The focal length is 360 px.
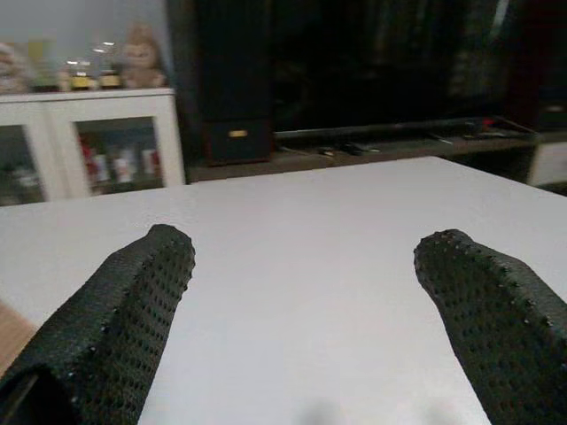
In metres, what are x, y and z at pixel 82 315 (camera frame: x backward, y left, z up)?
(-0.063, 0.035, -0.019)

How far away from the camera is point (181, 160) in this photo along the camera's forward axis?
43.82 inches

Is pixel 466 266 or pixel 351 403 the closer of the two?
pixel 466 266

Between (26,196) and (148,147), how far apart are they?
377 millimetres

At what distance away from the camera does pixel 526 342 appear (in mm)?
64

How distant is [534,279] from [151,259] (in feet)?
0.268

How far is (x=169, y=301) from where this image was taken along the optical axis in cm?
8.8

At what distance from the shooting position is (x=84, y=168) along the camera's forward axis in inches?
40.99

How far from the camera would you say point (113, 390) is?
0.063m

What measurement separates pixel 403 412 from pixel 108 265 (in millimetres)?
222

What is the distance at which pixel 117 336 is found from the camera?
2.50 inches

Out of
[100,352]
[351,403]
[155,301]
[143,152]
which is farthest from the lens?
[143,152]

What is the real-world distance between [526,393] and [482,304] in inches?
0.72

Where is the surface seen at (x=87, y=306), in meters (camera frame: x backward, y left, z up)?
(-0.064, 0.036, -0.018)

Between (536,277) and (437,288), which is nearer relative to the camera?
(536,277)

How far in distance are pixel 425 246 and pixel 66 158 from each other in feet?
3.711

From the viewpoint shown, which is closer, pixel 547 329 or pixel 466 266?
pixel 547 329

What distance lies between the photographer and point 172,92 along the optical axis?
41.01 inches

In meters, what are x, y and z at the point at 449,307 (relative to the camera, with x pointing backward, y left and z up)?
(-0.091, -0.043, -0.026)

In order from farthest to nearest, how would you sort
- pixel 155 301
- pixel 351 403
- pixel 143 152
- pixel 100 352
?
pixel 143 152 > pixel 351 403 > pixel 155 301 > pixel 100 352

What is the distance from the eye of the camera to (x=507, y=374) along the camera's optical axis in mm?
69

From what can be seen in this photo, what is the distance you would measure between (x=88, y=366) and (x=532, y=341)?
0.076 metres

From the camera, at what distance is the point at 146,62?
3.953ft
